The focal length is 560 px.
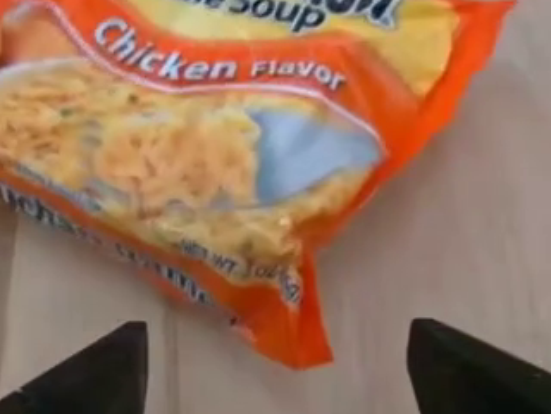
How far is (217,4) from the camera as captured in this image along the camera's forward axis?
6.16 inches

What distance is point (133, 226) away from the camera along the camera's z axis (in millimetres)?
126

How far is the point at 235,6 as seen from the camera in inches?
6.15

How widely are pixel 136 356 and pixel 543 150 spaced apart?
0.13m

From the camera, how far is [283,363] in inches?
5.13

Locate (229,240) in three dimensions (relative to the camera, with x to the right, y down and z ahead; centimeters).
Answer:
(-1.0, 0.7, 12.2)

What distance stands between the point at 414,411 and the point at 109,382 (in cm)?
8.4

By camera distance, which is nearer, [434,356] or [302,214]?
[434,356]

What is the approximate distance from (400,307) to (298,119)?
55 mm

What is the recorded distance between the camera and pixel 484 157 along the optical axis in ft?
0.55

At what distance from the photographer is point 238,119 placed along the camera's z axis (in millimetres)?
137

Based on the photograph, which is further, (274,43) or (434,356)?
(274,43)

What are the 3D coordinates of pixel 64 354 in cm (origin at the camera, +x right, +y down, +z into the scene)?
(-5.5, 3.8, 13.9)

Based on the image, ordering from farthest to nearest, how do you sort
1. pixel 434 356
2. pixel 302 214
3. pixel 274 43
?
1. pixel 274 43
2. pixel 302 214
3. pixel 434 356

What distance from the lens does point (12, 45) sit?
14.9 centimetres

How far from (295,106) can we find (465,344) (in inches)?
2.76

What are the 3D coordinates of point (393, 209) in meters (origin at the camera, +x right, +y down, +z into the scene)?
(0.033, 0.001, 0.160)

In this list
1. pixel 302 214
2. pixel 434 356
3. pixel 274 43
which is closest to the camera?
pixel 434 356

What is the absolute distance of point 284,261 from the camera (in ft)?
0.40

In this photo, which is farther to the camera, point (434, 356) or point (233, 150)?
point (233, 150)

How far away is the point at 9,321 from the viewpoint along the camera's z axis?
14.3 centimetres

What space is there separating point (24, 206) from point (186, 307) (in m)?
0.05

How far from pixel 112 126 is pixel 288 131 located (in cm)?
4.3
